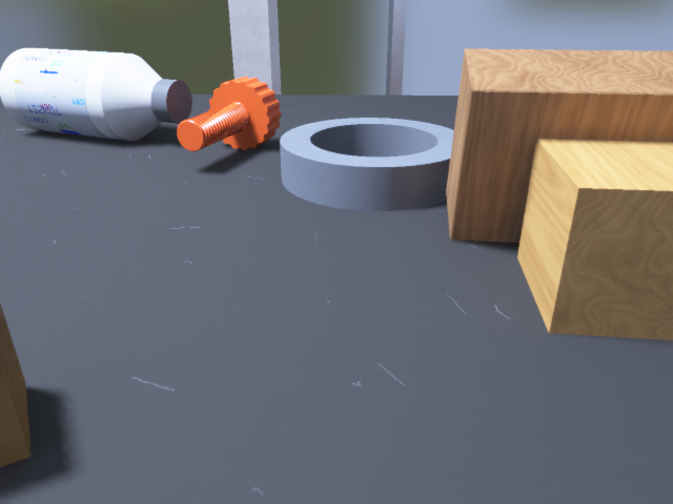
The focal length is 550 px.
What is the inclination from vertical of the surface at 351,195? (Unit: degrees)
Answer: 0
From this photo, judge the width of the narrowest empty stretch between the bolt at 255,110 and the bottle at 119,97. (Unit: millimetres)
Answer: 21
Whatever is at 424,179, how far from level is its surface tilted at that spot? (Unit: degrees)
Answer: 90
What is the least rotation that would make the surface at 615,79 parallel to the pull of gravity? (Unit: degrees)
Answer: 74
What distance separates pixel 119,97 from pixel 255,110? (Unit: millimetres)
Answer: 94
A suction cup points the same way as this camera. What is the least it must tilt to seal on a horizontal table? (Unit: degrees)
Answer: 64
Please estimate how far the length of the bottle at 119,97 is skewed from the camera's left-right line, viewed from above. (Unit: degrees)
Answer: 21
